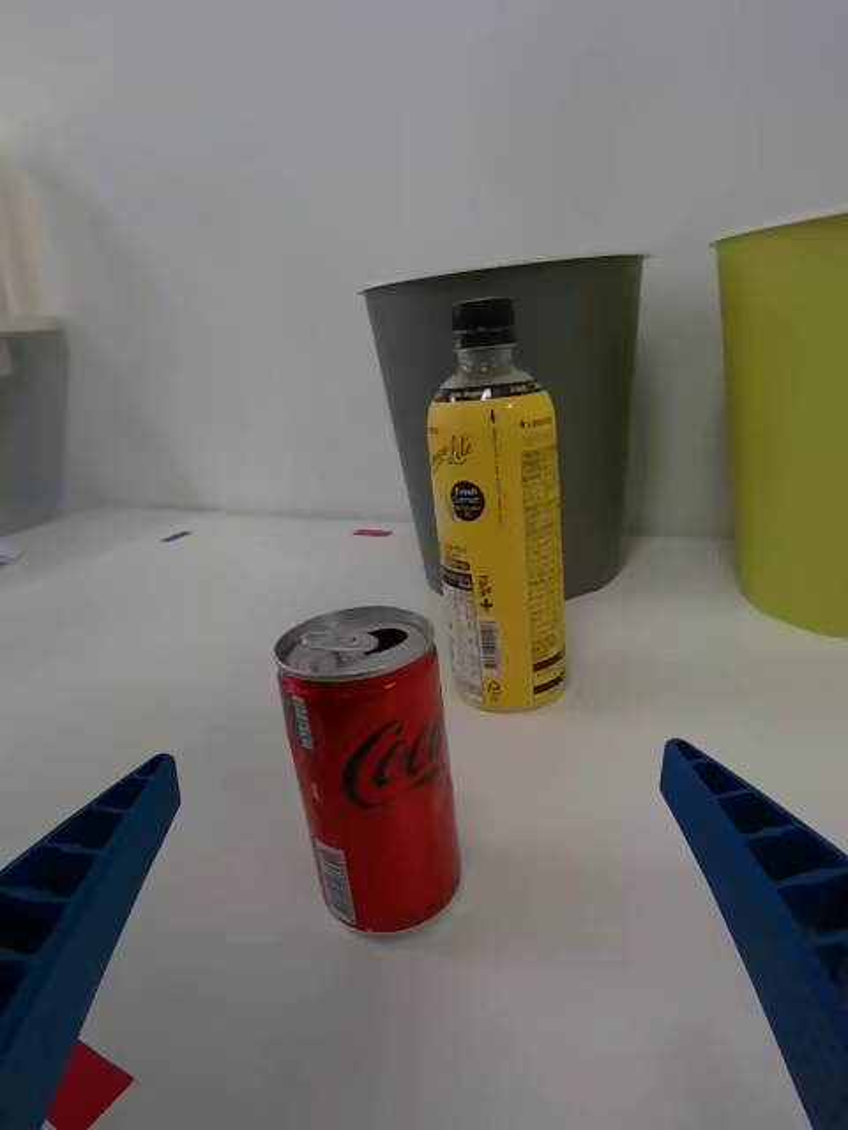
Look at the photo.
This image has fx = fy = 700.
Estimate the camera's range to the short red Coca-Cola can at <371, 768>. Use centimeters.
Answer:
21 centimeters
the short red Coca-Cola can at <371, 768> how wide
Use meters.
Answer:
0.05 meters
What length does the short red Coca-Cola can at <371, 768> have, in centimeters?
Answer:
11 centimeters
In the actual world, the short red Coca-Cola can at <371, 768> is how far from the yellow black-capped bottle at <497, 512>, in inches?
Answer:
6 inches
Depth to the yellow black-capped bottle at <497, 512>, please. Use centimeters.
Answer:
33 centimeters
